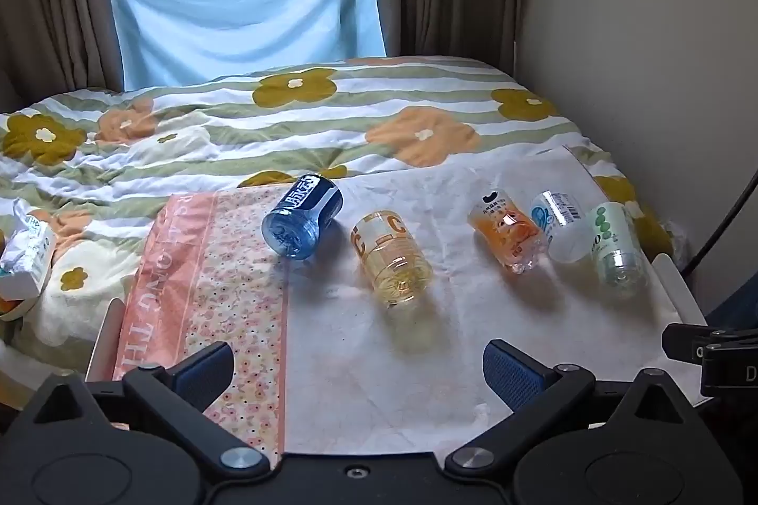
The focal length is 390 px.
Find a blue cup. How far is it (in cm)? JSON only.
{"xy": [303, 216], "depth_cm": 40.7}
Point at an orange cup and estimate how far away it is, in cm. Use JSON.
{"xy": [508, 230], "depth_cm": 38.9}
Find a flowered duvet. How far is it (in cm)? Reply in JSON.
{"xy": [260, 127], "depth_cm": 100.4}
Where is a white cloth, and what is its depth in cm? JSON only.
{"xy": [366, 364], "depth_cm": 35.0}
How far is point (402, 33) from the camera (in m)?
1.420
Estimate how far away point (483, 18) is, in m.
1.324
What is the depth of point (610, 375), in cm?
31.8
